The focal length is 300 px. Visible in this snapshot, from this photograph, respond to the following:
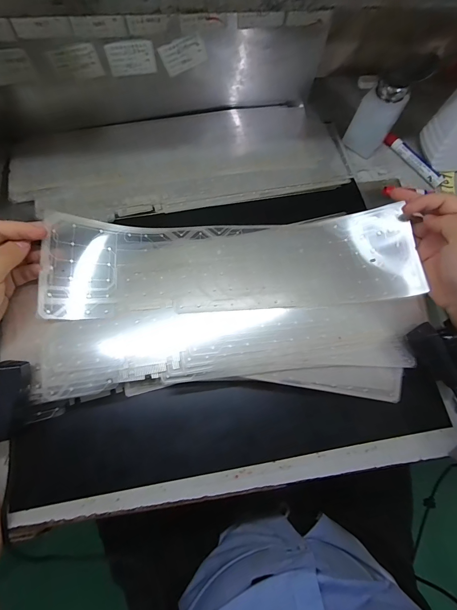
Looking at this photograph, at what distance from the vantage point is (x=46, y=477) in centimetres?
31.3

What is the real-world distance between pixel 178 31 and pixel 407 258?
39.2 centimetres

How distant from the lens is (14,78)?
38.7 centimetres

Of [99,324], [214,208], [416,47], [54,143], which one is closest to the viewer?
[99,324]

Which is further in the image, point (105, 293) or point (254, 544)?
point (254, 544)

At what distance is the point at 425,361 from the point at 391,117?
1.176ft

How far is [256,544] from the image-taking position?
0.408m

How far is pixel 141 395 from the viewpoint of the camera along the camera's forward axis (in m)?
0.338

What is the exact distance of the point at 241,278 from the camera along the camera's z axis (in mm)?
341

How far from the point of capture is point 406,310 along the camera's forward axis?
346 mm

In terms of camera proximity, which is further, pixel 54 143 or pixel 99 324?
pixel 54 143

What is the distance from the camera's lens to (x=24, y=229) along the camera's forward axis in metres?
0.285

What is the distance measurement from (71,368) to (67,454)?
3.89 inches

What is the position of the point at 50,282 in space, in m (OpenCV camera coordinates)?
(-0.187, -0.024, 0.312)

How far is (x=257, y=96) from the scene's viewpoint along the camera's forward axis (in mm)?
478

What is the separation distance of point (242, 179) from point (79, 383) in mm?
333

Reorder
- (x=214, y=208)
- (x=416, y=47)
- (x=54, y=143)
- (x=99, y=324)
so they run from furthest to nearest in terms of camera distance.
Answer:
(x=416, y=47) > (x=54, y=143) > (x=214, y=208) > (x=99, y=324)

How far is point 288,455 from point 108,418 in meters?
0.203

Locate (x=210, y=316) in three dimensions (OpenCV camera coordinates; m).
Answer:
(-0.019, 0.012, 0.325)

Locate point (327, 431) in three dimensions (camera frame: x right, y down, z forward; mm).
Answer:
(107, 138, 323)

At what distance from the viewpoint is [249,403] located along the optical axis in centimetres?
33.2

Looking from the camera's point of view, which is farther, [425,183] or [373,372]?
[425,183]

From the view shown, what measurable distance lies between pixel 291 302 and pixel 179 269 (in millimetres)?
133
